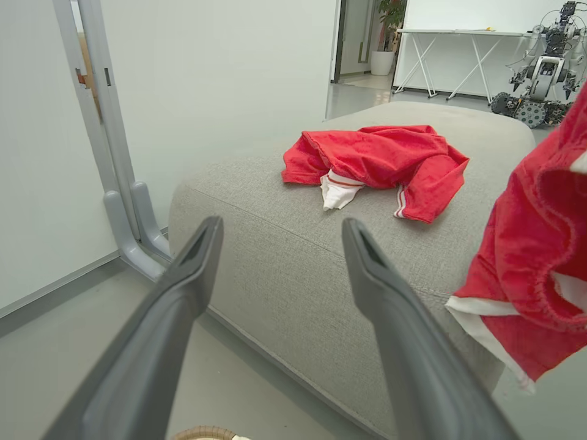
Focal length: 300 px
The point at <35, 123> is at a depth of 0.500 m.
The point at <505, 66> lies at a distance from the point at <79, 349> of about 3.854 m.
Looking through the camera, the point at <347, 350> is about 0.366 m away.
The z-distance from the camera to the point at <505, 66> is 2.921 m.
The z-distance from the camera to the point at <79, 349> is 0.567 m.
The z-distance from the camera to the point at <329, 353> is 0.384 m.
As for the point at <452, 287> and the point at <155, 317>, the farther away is the point at <452, 287>.
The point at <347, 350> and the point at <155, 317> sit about 0.343 m from each other.
